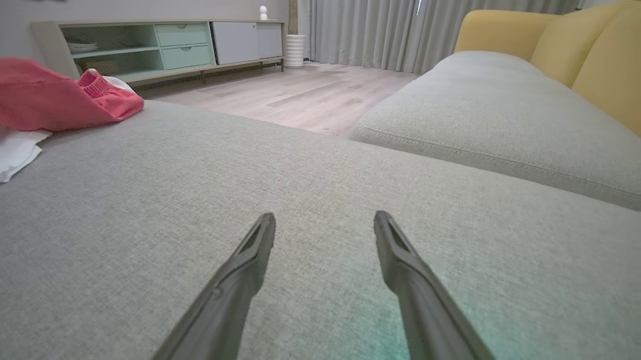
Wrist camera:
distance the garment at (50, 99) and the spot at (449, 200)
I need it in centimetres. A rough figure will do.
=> approximately 39 centimetres
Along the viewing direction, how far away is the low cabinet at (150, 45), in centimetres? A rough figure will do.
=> approximately 168 centimetres
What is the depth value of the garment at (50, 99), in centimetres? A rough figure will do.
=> approximately 24 centimetres
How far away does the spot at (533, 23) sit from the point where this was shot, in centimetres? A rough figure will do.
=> approximately 178 centimetres
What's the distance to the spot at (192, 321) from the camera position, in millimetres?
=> approximately 61 millimetres
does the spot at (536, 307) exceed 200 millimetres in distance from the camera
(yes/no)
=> no
